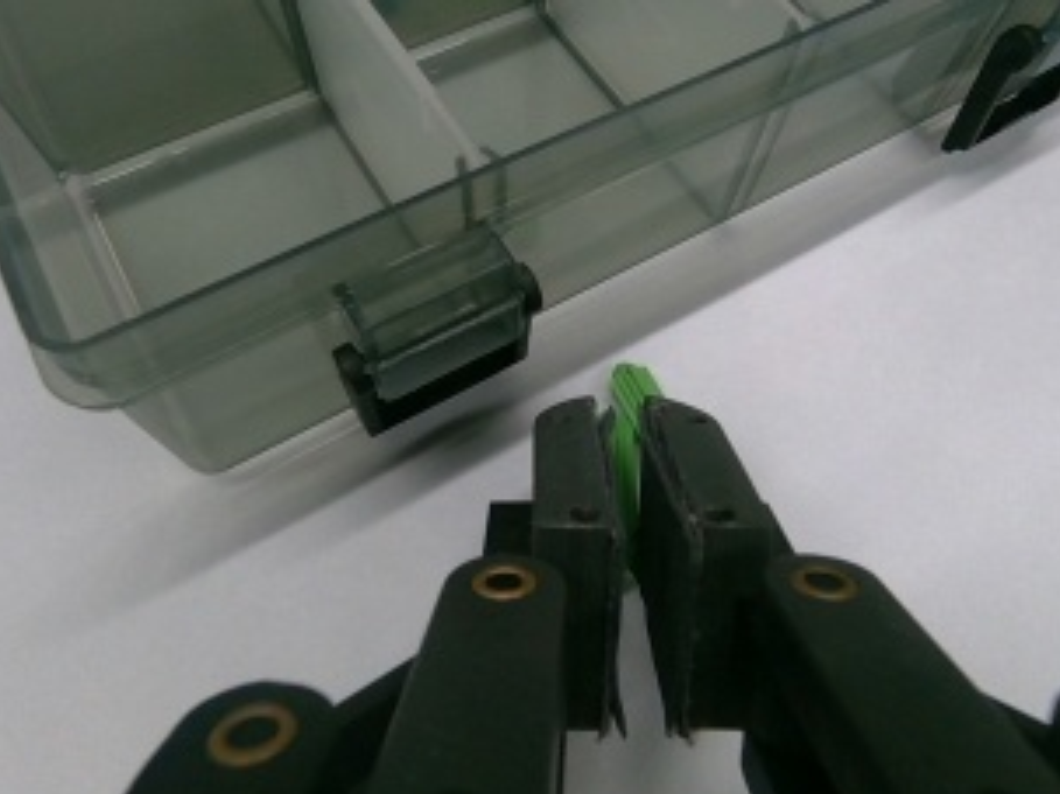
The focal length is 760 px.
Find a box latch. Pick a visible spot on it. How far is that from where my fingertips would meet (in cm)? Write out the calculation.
Where the fingertips would meet: at (607, 470), depth ≈ 11.4 cm
Box latch: at (435, 316), depth ≈ 9.0 cm
Ahead = object depth - fingertip depth = 9.0 - 11.4 = -2.4 cm
Right of the fingertips ≈ -2.2 cm
Down from the fingertips ≈ -2.0 cm
Straight-line distance = sqrt(ahead^2 + right^2 + down^2) = sqrt((-2.4)^2 + (-2.2)^2 + (-2.0)^2) = 3.8 cm
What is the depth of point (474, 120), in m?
0.141
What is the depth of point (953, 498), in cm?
11.7
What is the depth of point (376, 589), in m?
0.107
